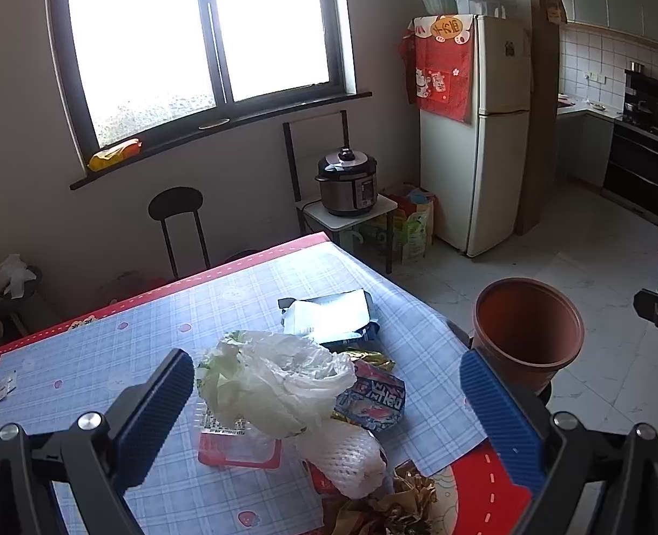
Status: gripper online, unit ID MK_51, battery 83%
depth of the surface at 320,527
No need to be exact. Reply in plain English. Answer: The surface at 320,527 sits 33 cm from the camera.
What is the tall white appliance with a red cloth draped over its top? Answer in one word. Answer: Refrigerator
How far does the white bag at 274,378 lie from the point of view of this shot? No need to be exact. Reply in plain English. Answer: The white bag at 274,378 is at a depth of 34 cm.
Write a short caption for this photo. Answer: A gripper reaches toward a pile of wrappers and packaging on a table in a home with a kitchen beyond.
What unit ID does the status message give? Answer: MK_51
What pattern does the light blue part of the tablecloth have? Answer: A plaid check
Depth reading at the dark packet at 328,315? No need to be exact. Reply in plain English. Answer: The camera sees the dark packet at 328,315 at a depth of 58 cm.
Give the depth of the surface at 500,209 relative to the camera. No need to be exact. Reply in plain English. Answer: The camera sees the surface at 500,209 at a depth of 178 cm.
